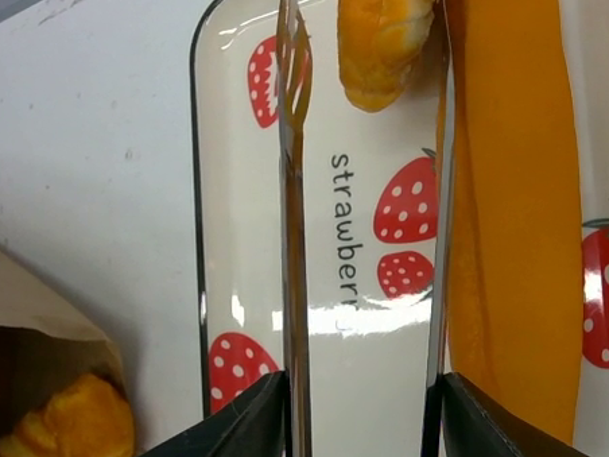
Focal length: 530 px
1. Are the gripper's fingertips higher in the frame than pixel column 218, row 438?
Yes.
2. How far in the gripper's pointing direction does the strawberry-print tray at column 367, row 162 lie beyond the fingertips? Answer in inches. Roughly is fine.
7 in forward.
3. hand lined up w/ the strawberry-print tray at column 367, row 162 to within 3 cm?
No
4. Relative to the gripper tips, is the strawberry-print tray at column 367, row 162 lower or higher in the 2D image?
Higher.
